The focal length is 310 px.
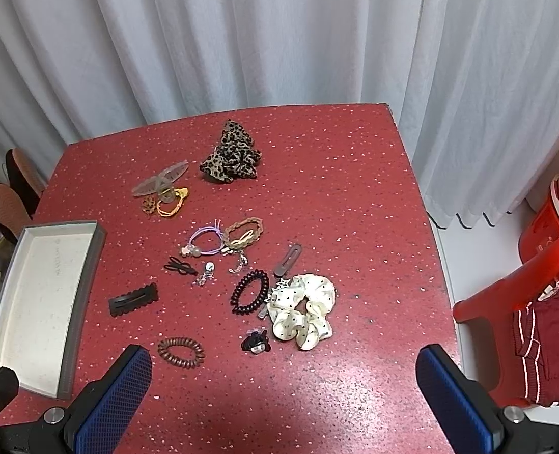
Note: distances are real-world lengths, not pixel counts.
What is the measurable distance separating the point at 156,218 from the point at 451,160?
769 mm

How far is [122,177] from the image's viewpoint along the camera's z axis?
532 mm

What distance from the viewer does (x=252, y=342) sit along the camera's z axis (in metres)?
0.34

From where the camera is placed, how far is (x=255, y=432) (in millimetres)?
295

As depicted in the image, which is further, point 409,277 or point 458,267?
point 458,267

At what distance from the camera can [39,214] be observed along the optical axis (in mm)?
512

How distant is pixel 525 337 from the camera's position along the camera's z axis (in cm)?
52.2

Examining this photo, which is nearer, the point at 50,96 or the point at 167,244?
the point at 167,244

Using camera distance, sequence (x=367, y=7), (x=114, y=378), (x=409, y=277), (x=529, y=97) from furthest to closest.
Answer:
(x=529, y=97)
(x=367, y=7)
(x=409, y=277)
(x=114, y=378)

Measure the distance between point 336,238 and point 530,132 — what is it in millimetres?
691

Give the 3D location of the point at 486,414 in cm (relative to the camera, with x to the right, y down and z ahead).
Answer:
(5.5, 4.8, 5.8)

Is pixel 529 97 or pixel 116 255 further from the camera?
pixel 529 97

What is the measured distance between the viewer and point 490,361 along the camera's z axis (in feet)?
2.55

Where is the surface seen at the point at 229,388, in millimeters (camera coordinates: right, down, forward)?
(-58, 185, 326)

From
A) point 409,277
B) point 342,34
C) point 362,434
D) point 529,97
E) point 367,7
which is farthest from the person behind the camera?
point 529,97

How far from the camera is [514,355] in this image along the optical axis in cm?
54.1

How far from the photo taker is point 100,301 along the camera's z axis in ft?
1.31

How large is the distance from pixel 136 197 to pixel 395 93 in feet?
1.79

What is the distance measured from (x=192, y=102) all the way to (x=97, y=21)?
307 millimetres

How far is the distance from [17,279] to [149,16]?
567 mm

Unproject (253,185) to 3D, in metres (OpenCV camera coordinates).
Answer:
(-0.041, -0.065, 0.487)

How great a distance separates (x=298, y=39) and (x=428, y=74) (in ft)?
0.88

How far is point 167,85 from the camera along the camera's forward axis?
0.64 meters
